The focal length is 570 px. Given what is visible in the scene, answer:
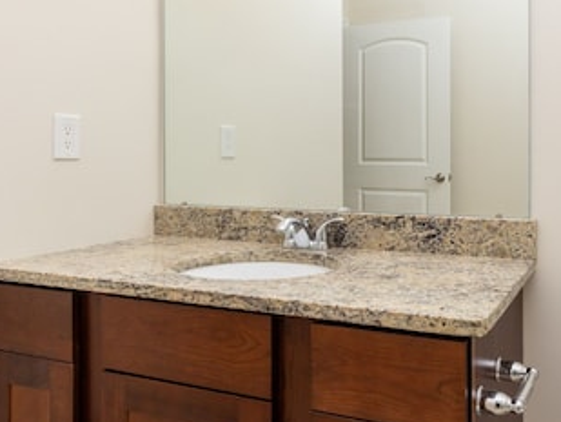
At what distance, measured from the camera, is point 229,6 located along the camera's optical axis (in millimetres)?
1797

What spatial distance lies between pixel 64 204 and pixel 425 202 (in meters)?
0.94

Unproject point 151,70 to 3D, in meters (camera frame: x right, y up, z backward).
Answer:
(-0.39, 0.44, -1.84)

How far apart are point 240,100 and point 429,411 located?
47.0 inches

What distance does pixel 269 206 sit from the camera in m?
1.73

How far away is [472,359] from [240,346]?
17.1 inches

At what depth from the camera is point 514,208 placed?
133 cm

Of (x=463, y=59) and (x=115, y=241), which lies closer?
(x=463, y=59)

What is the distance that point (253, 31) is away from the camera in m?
1.77

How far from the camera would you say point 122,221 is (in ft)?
5.87

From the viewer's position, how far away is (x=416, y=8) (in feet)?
4.73

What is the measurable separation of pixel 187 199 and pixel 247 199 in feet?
0.67

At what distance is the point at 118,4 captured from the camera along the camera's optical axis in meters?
1.72

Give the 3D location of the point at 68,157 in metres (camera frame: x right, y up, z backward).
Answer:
(-0.54, 0.15, -1.61)

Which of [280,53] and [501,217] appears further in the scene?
[280,53]

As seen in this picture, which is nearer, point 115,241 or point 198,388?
point 198,388

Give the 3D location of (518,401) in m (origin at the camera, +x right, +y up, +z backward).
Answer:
(0.41, -0.33, -0.94)

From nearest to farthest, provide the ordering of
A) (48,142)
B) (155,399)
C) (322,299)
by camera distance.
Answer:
1. (322,299)
2. (155,399)
3. (48,142)

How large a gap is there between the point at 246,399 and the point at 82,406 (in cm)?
42

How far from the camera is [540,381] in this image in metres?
1.34

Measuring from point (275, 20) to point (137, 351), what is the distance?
3.38ft

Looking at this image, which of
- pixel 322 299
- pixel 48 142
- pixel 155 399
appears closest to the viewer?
pixel 322 299

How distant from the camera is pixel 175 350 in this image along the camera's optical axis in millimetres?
1184
